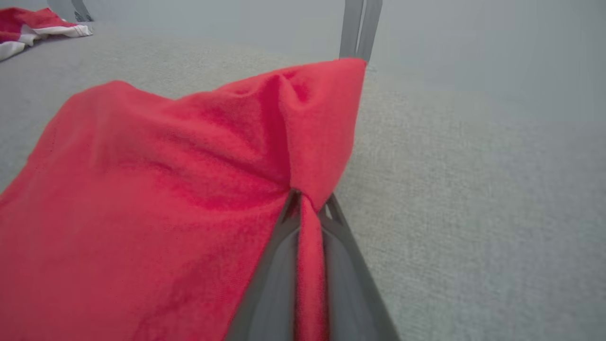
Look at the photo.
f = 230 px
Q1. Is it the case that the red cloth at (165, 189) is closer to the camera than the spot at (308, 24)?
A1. Yes

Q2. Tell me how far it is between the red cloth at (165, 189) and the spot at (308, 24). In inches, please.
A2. 22.3

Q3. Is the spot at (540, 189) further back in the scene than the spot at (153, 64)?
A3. No

